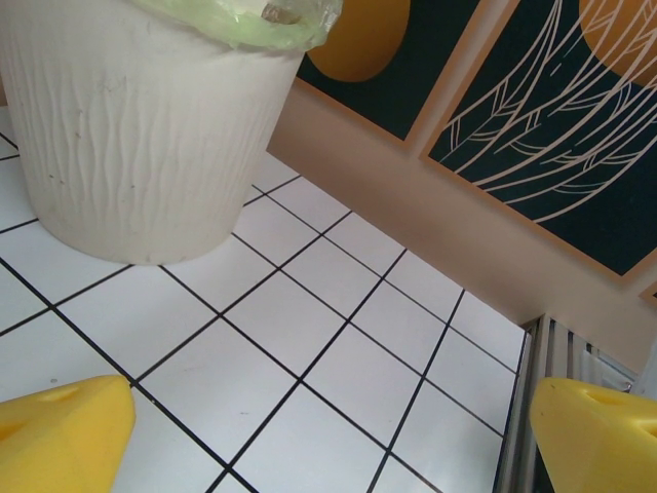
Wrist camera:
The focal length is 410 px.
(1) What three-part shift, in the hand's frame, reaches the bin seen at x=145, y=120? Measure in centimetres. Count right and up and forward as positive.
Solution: (-13.3, 2.6, 23.1)
